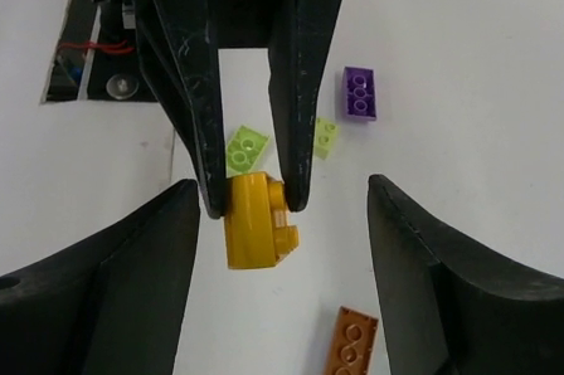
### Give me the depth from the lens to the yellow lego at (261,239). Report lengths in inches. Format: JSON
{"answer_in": 6.6}

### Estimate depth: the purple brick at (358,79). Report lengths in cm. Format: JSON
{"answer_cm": 52.8}

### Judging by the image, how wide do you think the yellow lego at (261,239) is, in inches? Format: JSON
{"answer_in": 0.9}

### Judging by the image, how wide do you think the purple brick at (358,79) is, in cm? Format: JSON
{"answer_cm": 3.3}

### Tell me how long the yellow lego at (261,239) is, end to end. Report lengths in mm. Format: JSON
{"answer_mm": 32}

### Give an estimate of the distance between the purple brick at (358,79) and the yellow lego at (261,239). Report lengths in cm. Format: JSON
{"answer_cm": 37.7}

